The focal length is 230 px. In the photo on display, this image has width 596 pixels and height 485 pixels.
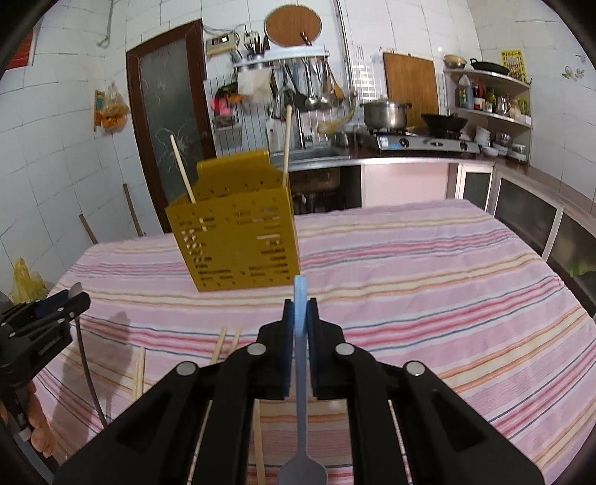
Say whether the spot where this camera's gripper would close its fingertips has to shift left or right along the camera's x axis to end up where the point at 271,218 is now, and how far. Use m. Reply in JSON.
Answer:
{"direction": "left", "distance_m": 0.032}

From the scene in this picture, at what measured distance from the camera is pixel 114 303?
0.281 m

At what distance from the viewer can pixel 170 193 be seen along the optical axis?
1561mm

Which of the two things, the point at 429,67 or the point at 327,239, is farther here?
the point at 429,67

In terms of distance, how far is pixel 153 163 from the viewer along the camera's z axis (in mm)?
1420

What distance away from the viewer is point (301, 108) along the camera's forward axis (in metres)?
1.197

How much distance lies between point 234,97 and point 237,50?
0.347m

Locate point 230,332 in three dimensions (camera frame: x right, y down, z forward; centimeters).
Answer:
(-7.7, 9.8, 23.5)

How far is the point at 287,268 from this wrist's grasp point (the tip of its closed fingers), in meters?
0.159

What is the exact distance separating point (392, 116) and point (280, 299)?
1.141 m

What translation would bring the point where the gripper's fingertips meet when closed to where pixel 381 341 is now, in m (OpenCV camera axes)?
(0.081, 0.058, 0.073)

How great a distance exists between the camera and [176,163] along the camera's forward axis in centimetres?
144.7

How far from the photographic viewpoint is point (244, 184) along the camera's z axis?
0.308 meters

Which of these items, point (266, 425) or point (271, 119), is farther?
point (271, 119)

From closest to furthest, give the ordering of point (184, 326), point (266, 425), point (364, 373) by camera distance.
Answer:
point (364, 373) < point (266, 425) < point (184, 326)

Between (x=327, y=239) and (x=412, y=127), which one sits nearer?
(x=327, y=239)

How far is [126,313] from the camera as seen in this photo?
26.5 cm

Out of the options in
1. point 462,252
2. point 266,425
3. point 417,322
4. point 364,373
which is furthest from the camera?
point 462,252

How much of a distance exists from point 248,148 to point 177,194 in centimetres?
67.2

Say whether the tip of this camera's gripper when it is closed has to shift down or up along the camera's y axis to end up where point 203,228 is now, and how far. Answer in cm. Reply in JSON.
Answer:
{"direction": "up", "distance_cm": 5.5}

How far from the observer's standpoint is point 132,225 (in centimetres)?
153.1

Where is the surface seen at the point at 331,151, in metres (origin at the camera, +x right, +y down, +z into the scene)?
(0.176, -0.509, 1.176)

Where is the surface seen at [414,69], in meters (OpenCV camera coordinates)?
(0.826, -1.253, 1.134)

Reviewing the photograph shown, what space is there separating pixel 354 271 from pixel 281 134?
50.48 inches

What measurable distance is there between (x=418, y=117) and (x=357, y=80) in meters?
0.521

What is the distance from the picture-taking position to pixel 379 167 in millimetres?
988

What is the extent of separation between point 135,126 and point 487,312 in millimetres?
2036
